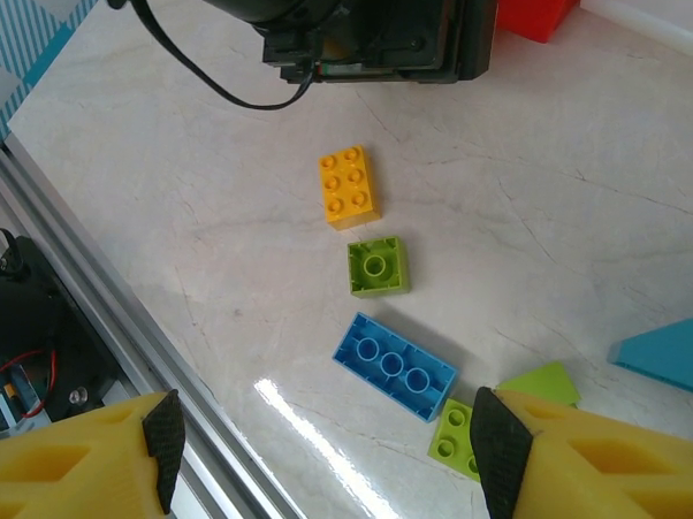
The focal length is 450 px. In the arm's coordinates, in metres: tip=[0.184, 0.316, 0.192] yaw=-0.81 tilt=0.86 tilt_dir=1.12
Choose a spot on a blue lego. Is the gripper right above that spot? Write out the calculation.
Blue lego: at (405, 372)
Where the gripper would land: (442, 406)
Error right in the image ≈ -0.019 m
Error up in the image ≈ 0.018 m
Image right, in the arm's axes = (cos(yaw), sin(yaw)) = (cos(-0.81), sin(-0.81)) = (0.689, -0.724)
Image up, in the arm's axes = (-sin(yaw), cos(yaw)) = (0.724, 0.689)
Move = error right × image right + error up × image up = -0.019 × (0.689, -0.724) + 0.018 × (0.724, 0.689) = (0.000, 0.026) m
New position = tip + move = (0.184, 0.316) + (0.000, 0.026) = (0.184, 0.342) m
Distance to move = √(0.000² + 0.026²) = 0.026 m
Lined up (within 0.02 m)? 0.026 ≥ 0.02, so no
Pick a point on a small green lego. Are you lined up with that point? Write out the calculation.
Small green lego: at (377, 260)
Where the gripper would land: (442, 406)
Error right in the image ≈ -0.032 m
Error up in the image ≈ 0.084 m
Image right, in the arm's axes = (cos(yaw), sin(yaw)) = (cos(-0.81), sin(-0.81)) = (0.689, -0.724)
Image up, in the arm's axes = (-sin(yaw), cos(yaw)) = (0.724, 0.689)
Move = error right × image right + error up × image up = -0.032 × (0.689, -0.724) + 0.084 × (0.724, 0.689) = (0.039, 0.081) m
New position = tip + move = (0.184, 0.316) + (0.039, 0.081) = (0.223, 0.397) m
Distance to move = √(0.039² + 0.081²) = 0.090 m
Lined up (within 0.02 m)? 0.090 ≥ 0.02, so no
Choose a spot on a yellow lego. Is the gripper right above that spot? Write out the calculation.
Yellow lego: at (349, 197)
Where the gripper would land: (442, 406)
Error right in the image ≈ -0.046 m
Error up in the image ≈ 0.127 m
Image right, in the arm's axes = (cos(yaw), sin(yaw)) = (cos(-0.81), sin(-0.81)) = (0.689, -0.724)
Image up, in the arm's axes = (-sin(yaw), cos(yaw)) = (0.724, 0.689)
Move = error right × image right + error up × image up = -0.046 × (0.689, -0.724) + 0.127 × (0.724, 0.689) = (0.060, 0.121) m
New position = tip + move = (0.184, 0.316) + (0.060, 0.121) = (0.244, 0.437) m
Distance to move = √(0.060² + 0.121²) = 0.135 m
Lined up (within 0.02 m)? 0.135 ≥ 0.02, so no
